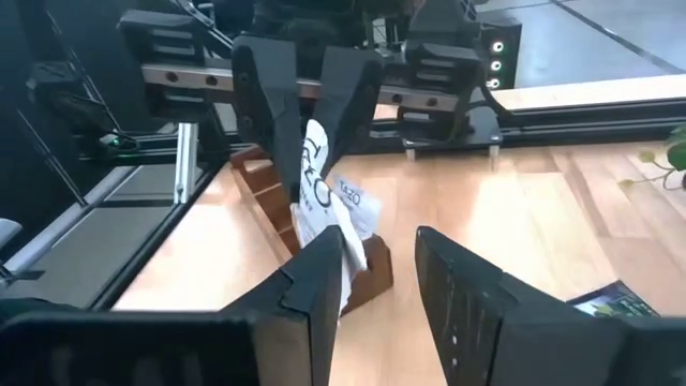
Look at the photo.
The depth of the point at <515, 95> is 22.6 inches.
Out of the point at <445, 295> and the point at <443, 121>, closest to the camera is the point at <445, 295>.
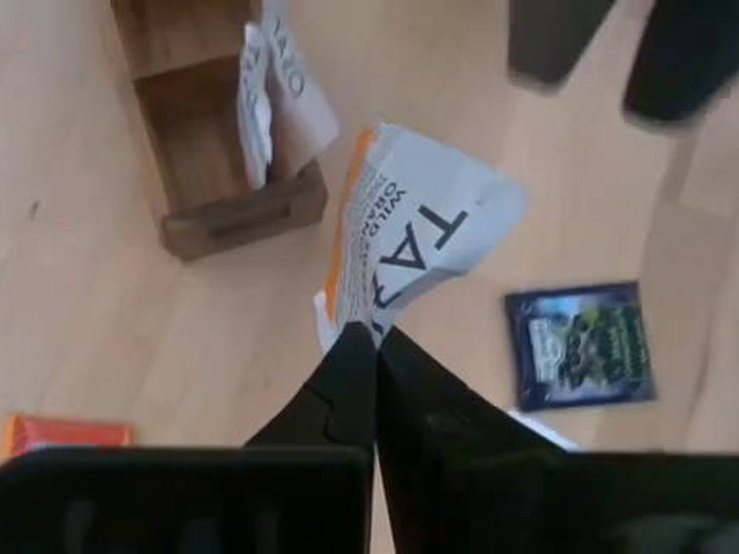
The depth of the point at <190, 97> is 10.1 inches.
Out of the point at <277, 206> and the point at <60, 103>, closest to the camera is the point at <277, 206>.
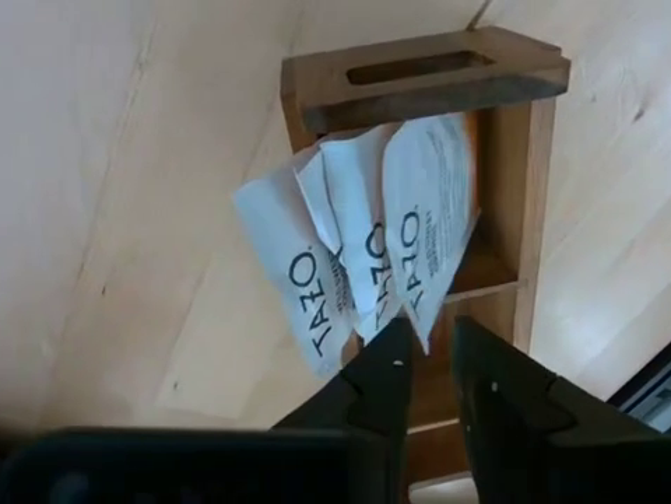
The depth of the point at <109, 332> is 8.3 inches.
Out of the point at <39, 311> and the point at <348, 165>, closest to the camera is the point at <348, 165>.
